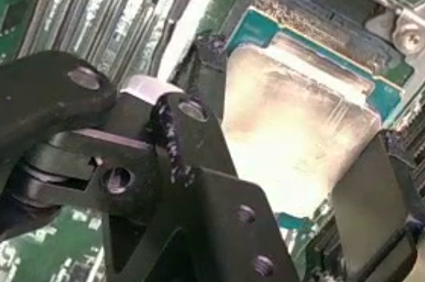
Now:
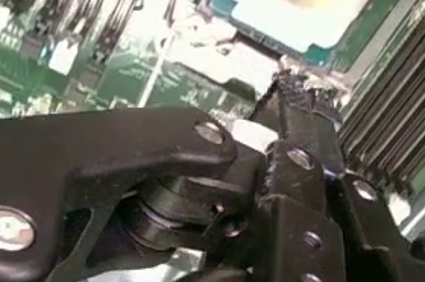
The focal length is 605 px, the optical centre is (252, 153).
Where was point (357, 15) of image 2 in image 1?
hidden
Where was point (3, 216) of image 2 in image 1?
on the gripper
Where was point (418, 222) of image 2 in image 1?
out of view
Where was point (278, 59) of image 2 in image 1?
hidden
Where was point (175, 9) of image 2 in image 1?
hidden
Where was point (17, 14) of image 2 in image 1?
out of view
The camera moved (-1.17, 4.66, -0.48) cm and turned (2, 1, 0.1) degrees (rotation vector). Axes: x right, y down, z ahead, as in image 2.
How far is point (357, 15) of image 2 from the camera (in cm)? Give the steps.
Same point in image 1: hidden, so can't triangulate
Depth by eye ≈ 19.9 cm
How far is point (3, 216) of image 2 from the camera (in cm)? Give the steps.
Same point in image 1: it moves with the camera, so can't triangulate
Depth by eye ≈ 7.1 cm
